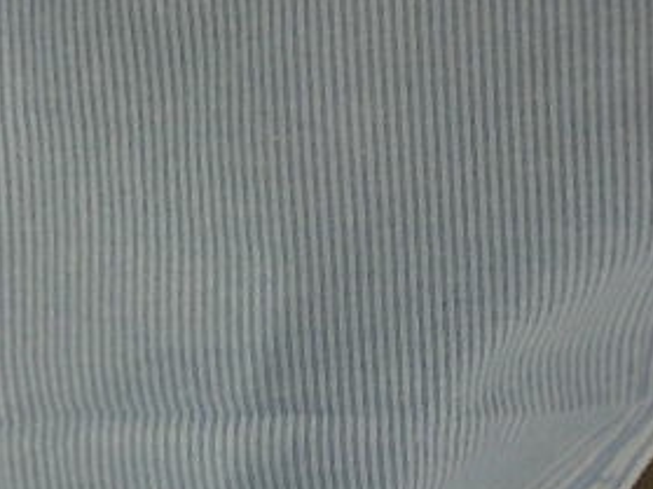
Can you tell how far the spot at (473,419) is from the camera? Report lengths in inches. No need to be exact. Maybe 9 in.
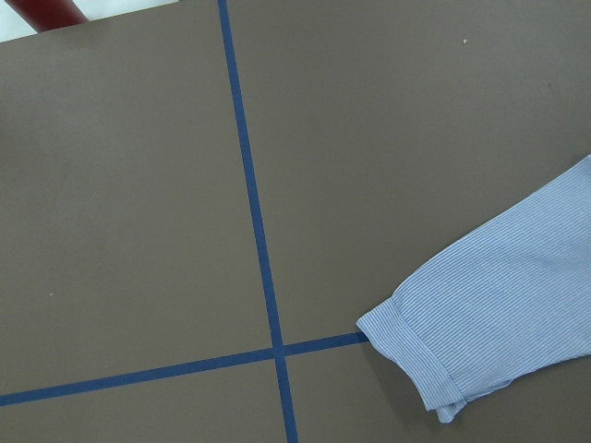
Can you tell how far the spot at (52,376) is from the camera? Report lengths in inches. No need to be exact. Maybe 16 in.
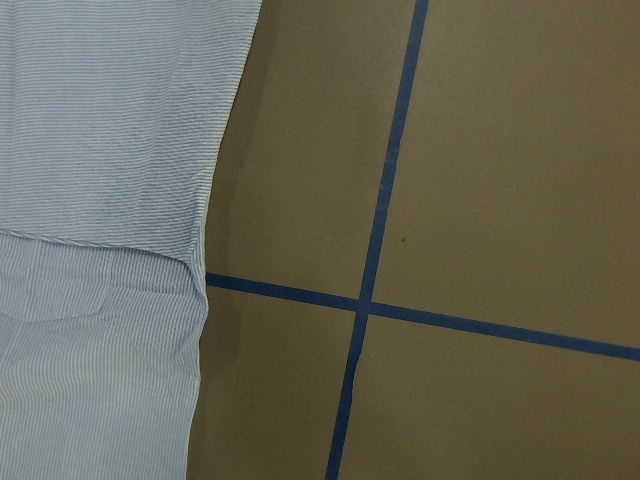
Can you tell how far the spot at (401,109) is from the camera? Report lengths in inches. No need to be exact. Maybe 14 in.
